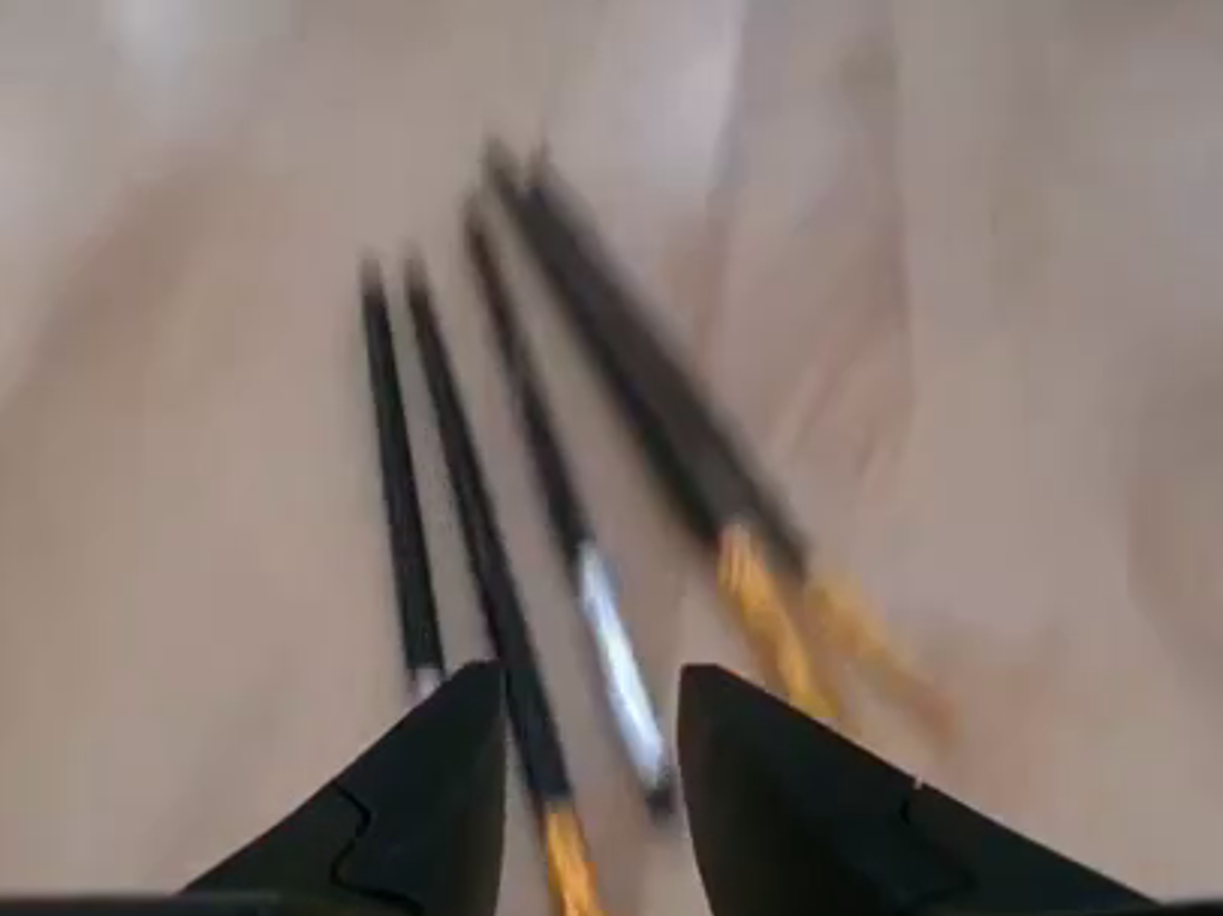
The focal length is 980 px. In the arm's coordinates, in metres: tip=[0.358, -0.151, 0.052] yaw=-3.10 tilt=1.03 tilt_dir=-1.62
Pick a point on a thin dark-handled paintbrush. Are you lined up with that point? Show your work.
Thin dark-handled paintbrush: pixel (591, 580)
Where the gripper would land if lowered straight down: (519, 892)
Offset right in the picture ~ 0.014 m
Offset up in the picture ~ 0.060 m
Picture right, in the arm's axes = (cos(yaw), sin(yaw)) = (cos(-3.10), sin(-3.10)) = (-0.999, -0.042)
Picture up, in the arm's axes = (-sin(yaw), cos(yaw)) = (0.042, -0.999)
Move = offset right * picture right + offset up * picture up = 0.014 * (-0.999, -0.042) + 0.060 * (0.042, -0.999) = (-0.011, -0.061) m
Target = tip + move = (0.358, -0.151) + (-0.011, -0.061) = (0.347, -0.212) m
Length of the move = sqrt((-0.011)**2 + (-0.061)**2) = 0.062 m
Lined up (within 0.02 m)? 0.062 >= 0.02, so no
